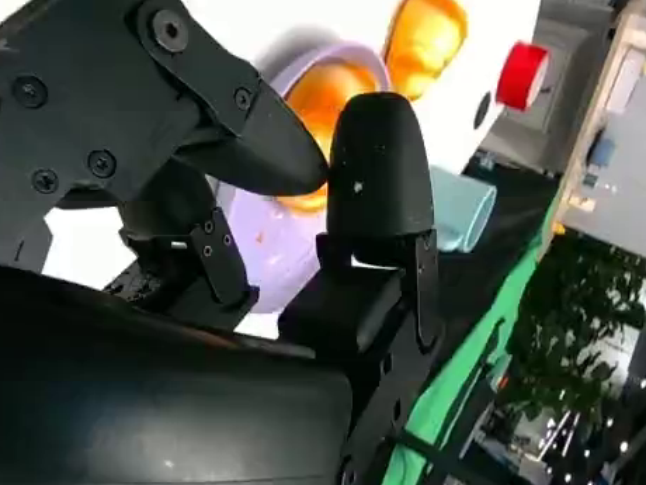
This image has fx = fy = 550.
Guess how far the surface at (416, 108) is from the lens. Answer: ~0.562 metres
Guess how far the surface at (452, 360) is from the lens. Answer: ~0.878 metres
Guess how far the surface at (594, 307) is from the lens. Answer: ~3.548 metres
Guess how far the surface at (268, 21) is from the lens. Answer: ~0.315 metres
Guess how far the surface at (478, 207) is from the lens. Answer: ~0.585 metres
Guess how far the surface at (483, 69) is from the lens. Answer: ~0.717 metres
